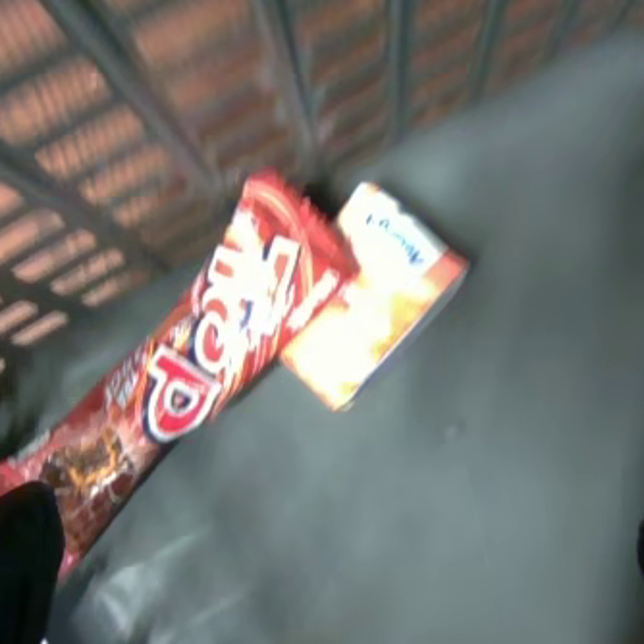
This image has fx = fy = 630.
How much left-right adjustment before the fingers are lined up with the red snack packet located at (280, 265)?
Looks like 1.0 inches left.

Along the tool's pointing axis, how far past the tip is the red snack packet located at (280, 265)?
5.5 inches more.

